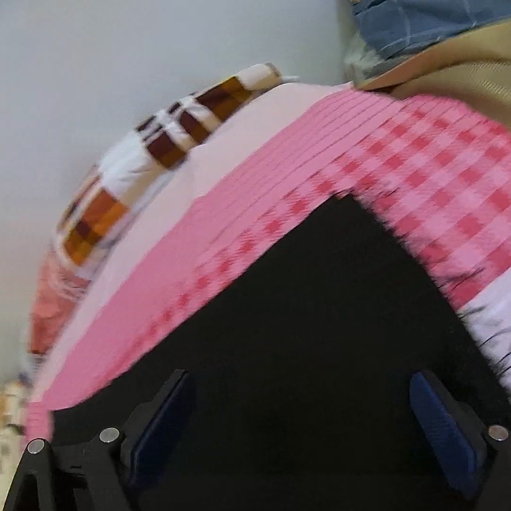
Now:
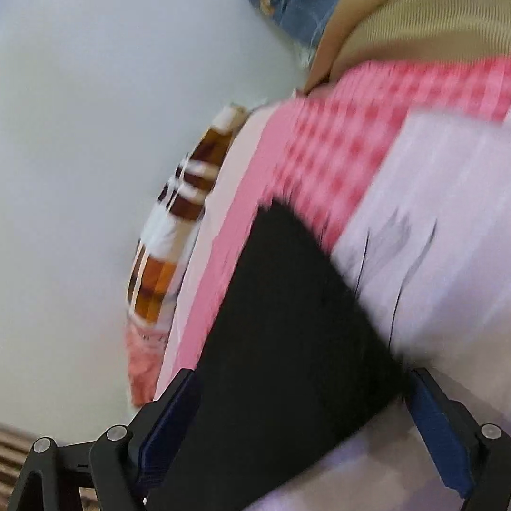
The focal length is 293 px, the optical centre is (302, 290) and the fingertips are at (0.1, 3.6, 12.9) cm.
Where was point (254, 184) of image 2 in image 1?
[291, 161]
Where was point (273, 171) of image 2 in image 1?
[335, 158]
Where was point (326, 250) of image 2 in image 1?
[453, 302]
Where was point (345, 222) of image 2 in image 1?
[485, 280]
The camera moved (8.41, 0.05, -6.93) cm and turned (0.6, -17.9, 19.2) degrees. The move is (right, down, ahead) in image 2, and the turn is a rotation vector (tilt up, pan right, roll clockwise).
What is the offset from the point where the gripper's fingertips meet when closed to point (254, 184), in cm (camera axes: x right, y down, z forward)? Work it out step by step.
Match in image 1: (291, 161)
Lens distortion: small
Corrected for the turn = (291, 161) rotated by (-0.6, 17.9, -19.2) degrees = (340, 158)
Parallax in x = 340 - 254 = 86 px
Pixels from centre = 340 - 302 = 38 px
Depth = (focal length * move right - pixels from centre * move ahead) / parallax = (293 * 8.41 - 38 * (-6.93)) / 86 = (2464.13 - (-263.34)) / 86 = 2727.47 / 86 = 31.7 cm
Right of the camera ~ -5.4 cm
Down from the camera ~ -12.1 cm
From the fingertips = (right, down, depth) - fingertips = (-5.4, -12.1, 31.7) - (0.1, 3.6, 12.9) = (-5.5, -15.7, 18.8) cm
Would closing now pinch that exact spot? no
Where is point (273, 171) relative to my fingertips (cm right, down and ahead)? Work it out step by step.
Match in image 1: (335, 158)
Lens distortion: significant, but it mostly cancels in the depth
Corrected for the turn = (335, 158) rotated by (-0.6, 17.9, -19.2) degrees = (382, 134)
Parallax in x = 382 - 273 = 109 px
Pixels from centre = 382 - 302 = 80 px
Depth = (focal length * move right - pixels from centre * move ahead) / parallax = (293 * 8.41 - 80 * (-6.93)) / 109 = (2464.13 - (-554.4)) / 109 = 3018.53 / 109 = 27.7 cm
Right of the camera ~ -2.9 cm
Down from the camera ~ -11.9 cm
From the fingertips = (right, down, depth) - fingertips = (-2.9, -11.9, 27.7) - (0.1, 3.6, 12.9) = (-3.0, -15.5, 14.8) cm
Would closing now pinch that exact spot? no
